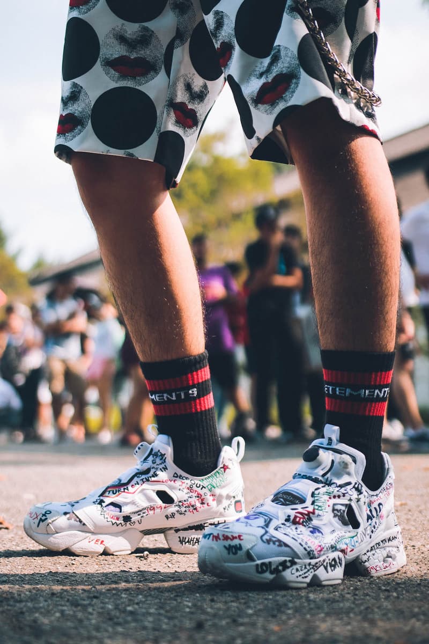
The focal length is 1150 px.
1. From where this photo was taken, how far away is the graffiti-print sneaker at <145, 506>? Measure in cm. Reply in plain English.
The graffiti-print sneaker at <145, 506> sits 148.7 cm from the camera.
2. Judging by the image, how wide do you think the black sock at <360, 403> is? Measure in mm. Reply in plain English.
Side to side, the width of the black sock at <360, 403> is about 75 mm.
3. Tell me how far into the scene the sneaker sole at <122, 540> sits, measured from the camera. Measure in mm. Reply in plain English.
Relative to the camera, the sneaker sole at <122, 540> sits at a depth of 1491 mm.
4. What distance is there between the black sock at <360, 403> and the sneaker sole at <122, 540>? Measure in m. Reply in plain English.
Straight-line distance, the black sock at <360, 403> to the sneaker sole at <122, 540>: 0.370 m.
